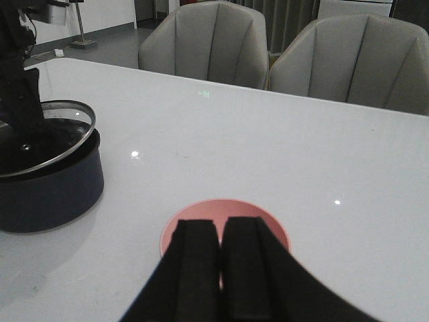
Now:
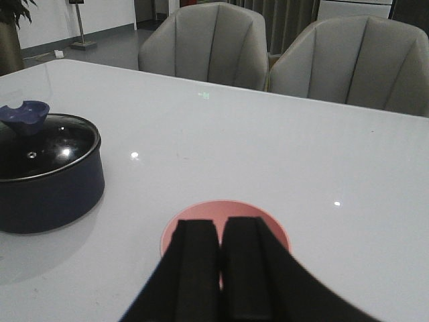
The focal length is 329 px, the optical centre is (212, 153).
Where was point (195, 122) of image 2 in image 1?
[195, 121]
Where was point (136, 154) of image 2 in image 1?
[136, 153]
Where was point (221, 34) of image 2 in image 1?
[221, 33]
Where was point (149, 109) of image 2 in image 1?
[149, 107]
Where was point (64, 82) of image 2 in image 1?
[64, 80]
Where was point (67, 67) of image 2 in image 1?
[67, 66]
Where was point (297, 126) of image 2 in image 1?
[298, 125]
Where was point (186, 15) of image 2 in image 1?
[186, 14]
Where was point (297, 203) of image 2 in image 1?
[297, 202]
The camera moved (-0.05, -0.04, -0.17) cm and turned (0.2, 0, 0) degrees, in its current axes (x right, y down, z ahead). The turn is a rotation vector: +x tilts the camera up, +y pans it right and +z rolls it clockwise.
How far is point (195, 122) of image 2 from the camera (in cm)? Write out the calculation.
In image 1: (195, 121)
Lens distortion: small
With the camera's turn undone = (195, 121) rotated by (-0.2, 0, 0) degrees = (195, 122)
Parallax in x = 195 - 195 = 0 px, too small to triangulate
Depth by eye: about 72.7 cm
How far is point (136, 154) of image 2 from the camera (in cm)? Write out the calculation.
In image 1: (136, 153)
Lens distortion: small
With the camera's turn undone = (136, 153) rotated by (-0.2, 0, 0) degrees = (136, 154)
Parallax in x = 136 - 136 = 0 px, too small to triangulate
Depth by eye: about 60.4 cm
